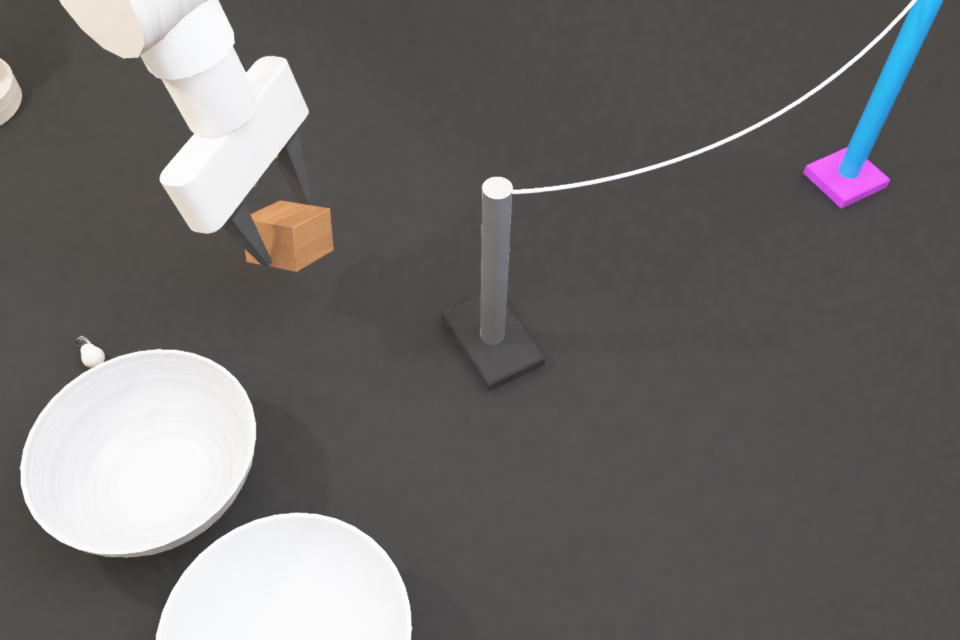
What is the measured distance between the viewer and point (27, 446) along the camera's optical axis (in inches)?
28.59

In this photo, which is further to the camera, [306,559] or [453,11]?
[453,11]

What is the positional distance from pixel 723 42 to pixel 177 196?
29.08 inches

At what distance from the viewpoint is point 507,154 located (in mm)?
1020

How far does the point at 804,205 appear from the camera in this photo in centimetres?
97.9

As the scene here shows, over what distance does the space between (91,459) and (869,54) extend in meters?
0.99

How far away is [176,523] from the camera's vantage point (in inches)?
29.75

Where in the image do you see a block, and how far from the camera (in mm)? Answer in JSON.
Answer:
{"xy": [293, 234], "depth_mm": 783}

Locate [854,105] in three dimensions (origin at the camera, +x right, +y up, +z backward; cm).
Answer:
(43.8, 25.1, -107.2)

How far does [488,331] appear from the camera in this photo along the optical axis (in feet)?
2.74

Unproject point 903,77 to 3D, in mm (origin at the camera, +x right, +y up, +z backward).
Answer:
(403, 231, -872)

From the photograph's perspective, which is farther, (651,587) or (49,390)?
(49,390)

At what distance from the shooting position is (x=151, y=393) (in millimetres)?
800

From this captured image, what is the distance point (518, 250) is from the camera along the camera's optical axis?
939 mm

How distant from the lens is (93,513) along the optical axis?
75.2 cm

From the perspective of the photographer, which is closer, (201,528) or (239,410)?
(201,528)

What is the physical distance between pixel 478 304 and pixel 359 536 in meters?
0.27

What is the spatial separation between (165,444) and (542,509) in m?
0.33
